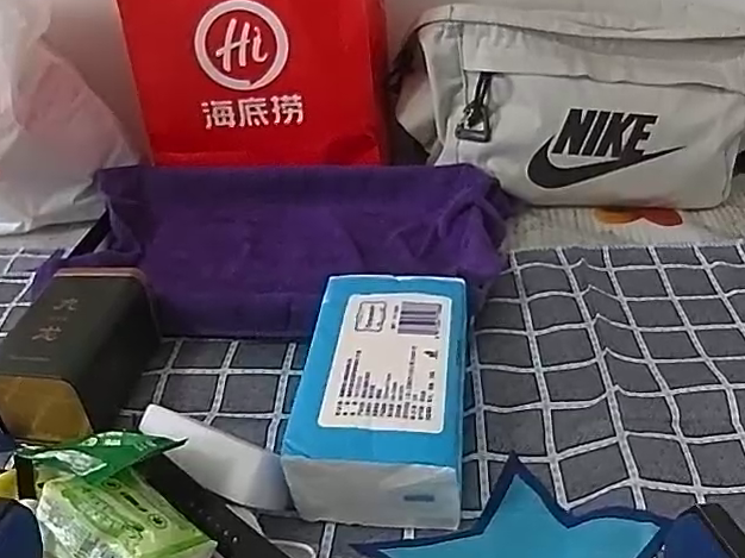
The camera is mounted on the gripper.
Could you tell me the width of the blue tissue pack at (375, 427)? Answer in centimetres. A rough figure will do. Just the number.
9
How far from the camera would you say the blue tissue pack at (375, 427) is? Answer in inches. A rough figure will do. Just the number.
14
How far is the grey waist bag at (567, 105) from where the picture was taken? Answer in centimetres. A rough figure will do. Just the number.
60
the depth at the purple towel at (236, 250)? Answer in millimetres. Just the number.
617
